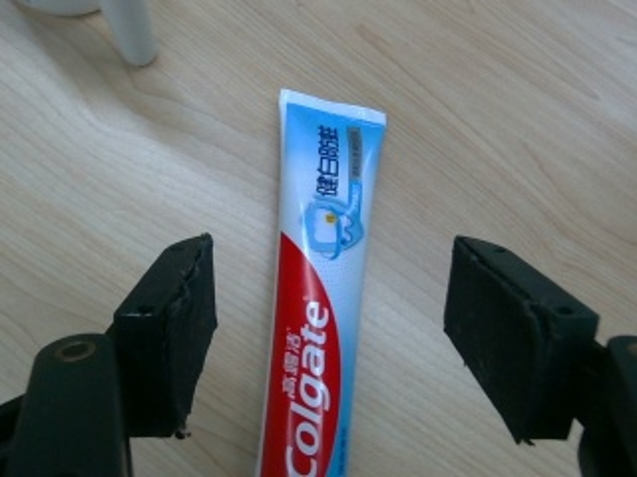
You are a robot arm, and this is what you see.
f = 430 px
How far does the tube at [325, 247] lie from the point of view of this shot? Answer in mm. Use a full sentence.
The z-distance from the camera to the tube at [325, 247] is 193 mm.
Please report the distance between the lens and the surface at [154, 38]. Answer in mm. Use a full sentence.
The camera is separated from the surface at [154, 38] by 209 mm.
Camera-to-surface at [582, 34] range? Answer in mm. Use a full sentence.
Looking through the camera, the surface at [582, 34] is about 279 mm away.
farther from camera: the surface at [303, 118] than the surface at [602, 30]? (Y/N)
N
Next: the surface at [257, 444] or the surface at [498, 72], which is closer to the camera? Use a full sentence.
Weighing the surface at [257, 444] against the surface at [498, 72] for camera distance, the nearer is the surface at [257, 444].
